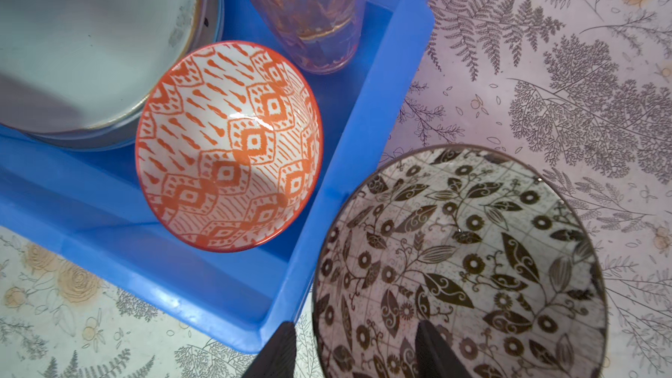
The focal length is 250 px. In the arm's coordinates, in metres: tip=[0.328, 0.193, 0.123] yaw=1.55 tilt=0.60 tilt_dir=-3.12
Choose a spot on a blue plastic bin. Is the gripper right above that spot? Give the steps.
Blue plastic bin: pixel (73, 203)
Where the gripper would land: (354, 314)
Offset right in the image ≈ -0.155 m
Offset up in the image ≈ 0.052 m
Image right, in the arm's axes = (cos(yaw), sin(yaw)) = (cos(1.55), sin(1.55)) = (0.021, 1.000)
Image up, in the arm's axes = (-sin(yaw), cos(yaw)) = (-1.000, 0.021)
Move = offset right × image right + offset up × image up = -0.155 × (0.021, 1.000) + 0.052 × (-1.000, 0.021) = (-0.055, -0.154) m
New position = tip + move = (0.328, 0.193) + (-0.055, -0.154) = (0.273, 0.039) m
Distance to move = √((-0.055)² + (-0.154)²) = 0.164 m
Lined up (within 0.02 m)? 0.164 ≥ 0.02, so no
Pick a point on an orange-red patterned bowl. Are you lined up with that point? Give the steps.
Orange-red patterned bowl: pixel (228, 144)
Where the gripper would land: (354, 314)
Offset right in the image ≈ -0.098 m
Offset up in the image ≈ 0.100 m
Image right, in the arm's axes = (cos(yaw), sin(yaw)) = (cos(1.55), sin(1.55)) = (0.021, 1.000)
Image up, in the arm's axes = (-sin(yaw), cos(yaw)) = (-1.000, 0.021)
Move = offset right × image right + offset up × image up = -0.098 × (0.021, 1.000) + 0.100 × (-1.000, 0.021) = (-0.102, -0.096) m
New position = tip + move = (0.328, 0.193) + (-0.102, -0.096) = (0.226, 0.097) m
Distance to move = √((-0.102)² + (-0.096)²) = 0.140 m
Lined up (within 0.02 m)? 0.140 ≥ 0.02, so no
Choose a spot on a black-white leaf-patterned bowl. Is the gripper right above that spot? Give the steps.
Black-white leaf-patterned bowl: pixel (458, 244)
Where the gripper would land: (354, 314)
Offset right in the image ≈ 0.059 m
Offset up in the image ≈ 0.029 m
Image right, in the arm's axes = (cos(yaw), sin(yaw)) = (cos(1.55), sin(1.55)) = (0.021, 1.000)
Image up, in the arm's axes = (-sin(yaw), cos(yaw)) = (-1.000, 0.021)
Move = offset right × image right + offset up × image up = 0.059 × (0.021, 1.000) + 0.029 × (-1.000, 0.021) = (-0.028, 0.060) m
New position = tip + move = (0.328, 0.193) + (-0.028, 0.060) = (0.300, 0.253) m
Distance to move = √((-0.028)² + 0.060²) = 0.066 m
Lined up (within 0.02 m)? 0.066 ≥ 0.02, so no
